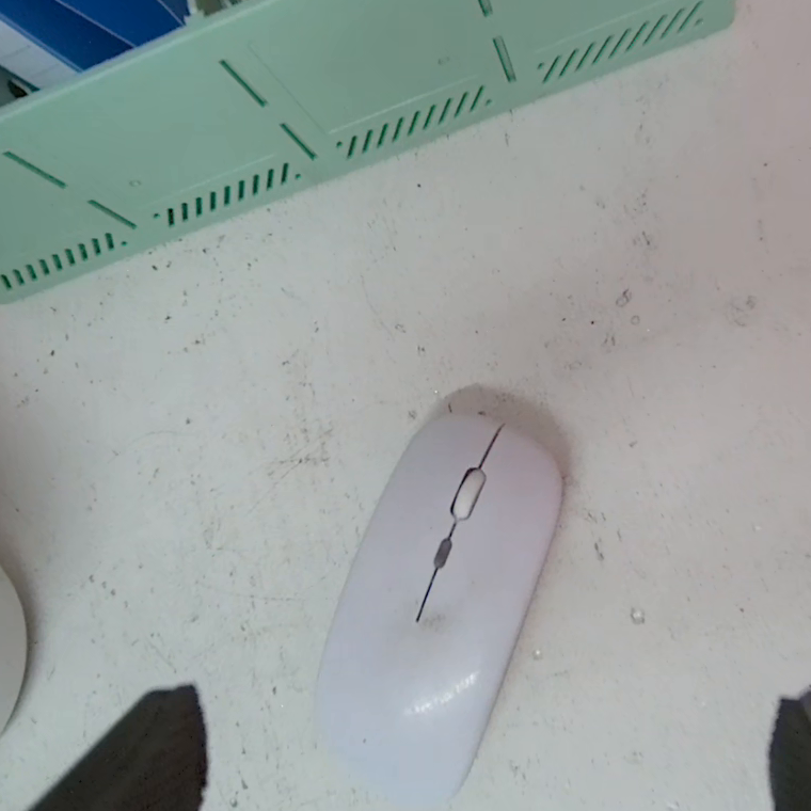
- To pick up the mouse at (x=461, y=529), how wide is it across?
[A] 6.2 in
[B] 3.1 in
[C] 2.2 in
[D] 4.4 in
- C
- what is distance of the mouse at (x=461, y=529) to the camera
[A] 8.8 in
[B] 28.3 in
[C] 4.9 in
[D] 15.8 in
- A
